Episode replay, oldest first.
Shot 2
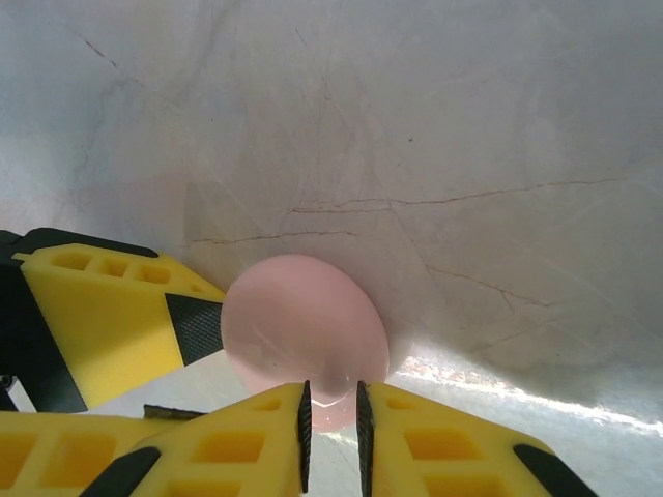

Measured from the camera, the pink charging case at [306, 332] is 0.101 meters away.
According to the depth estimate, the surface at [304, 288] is 0.101 meters from the camera.
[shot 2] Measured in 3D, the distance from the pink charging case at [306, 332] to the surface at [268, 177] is 0.044 meters.
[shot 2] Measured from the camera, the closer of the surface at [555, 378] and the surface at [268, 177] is the surface at [555, 378].
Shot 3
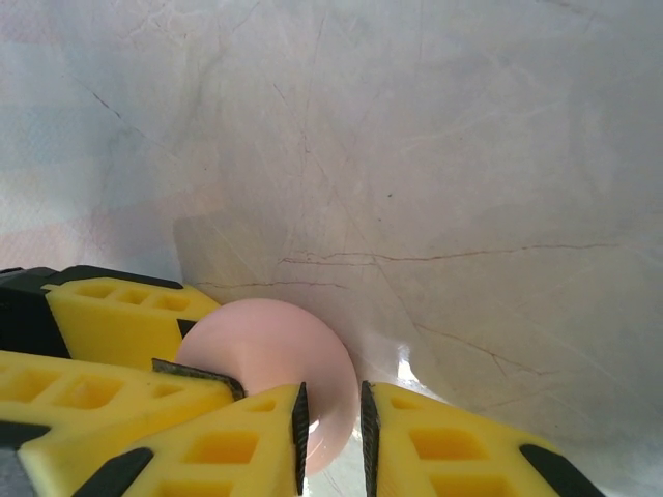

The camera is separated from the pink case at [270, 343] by 0.096 meters.
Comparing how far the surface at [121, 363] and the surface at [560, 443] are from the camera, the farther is the surface at [121, 363].
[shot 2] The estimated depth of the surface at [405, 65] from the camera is 0.086 meters.
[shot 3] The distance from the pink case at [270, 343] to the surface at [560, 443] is 0.064 meters.
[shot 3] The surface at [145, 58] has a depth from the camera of 0.121 meters.
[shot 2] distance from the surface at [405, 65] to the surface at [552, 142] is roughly 0.033 meters
